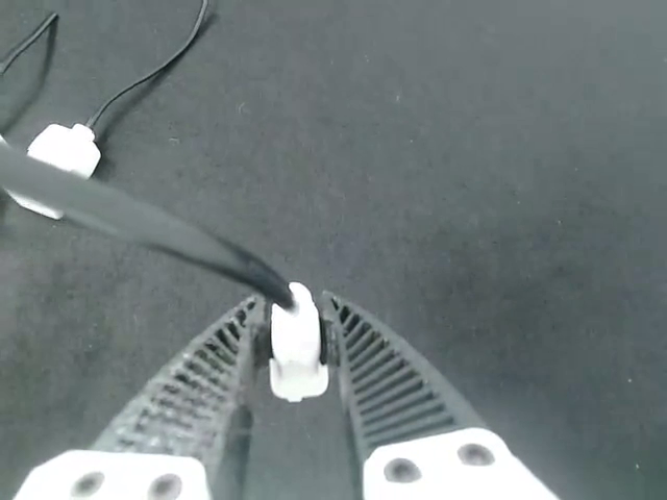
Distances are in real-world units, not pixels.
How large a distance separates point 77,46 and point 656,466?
0.41 meters

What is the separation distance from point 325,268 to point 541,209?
0.13m

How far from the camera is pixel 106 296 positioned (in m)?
0.25

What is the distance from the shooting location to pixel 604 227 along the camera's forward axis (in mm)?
266

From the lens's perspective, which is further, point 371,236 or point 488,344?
point 371,236

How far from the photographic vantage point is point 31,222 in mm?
268

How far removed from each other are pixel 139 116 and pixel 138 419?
0.26m

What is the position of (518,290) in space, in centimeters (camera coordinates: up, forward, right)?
(-2.5, 25.1, 10.1)

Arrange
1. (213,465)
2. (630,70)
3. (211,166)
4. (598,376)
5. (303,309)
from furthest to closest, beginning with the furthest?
(630,70) > (211,166) > (598,376) > (303,309) > (213,465)

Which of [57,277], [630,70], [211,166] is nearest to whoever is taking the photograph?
[57,277]

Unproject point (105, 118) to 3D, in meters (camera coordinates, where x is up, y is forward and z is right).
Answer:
(0.078, 0.298, -0.139)

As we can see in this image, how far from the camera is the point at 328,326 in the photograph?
0.12 meters

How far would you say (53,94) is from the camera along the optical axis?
30.5cm

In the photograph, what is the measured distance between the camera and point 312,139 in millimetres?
290

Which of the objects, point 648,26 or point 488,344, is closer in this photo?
point 488,344

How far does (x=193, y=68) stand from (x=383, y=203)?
0.16m

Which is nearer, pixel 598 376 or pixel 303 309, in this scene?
pixel 303 309

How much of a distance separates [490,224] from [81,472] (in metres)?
0.24

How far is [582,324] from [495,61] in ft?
0.58

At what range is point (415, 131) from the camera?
29.2cm

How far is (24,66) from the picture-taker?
315mm

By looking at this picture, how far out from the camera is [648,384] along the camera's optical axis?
232 millimetres

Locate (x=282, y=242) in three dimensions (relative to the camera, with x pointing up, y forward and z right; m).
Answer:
(0.000, 0.263, -0.025)
